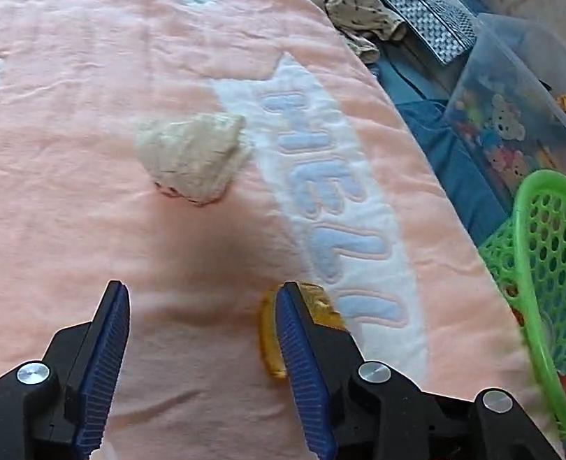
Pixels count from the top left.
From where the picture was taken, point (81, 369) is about 0.081 meters away.
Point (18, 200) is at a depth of 0.212 meters.
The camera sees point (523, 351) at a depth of 0.262 meters.
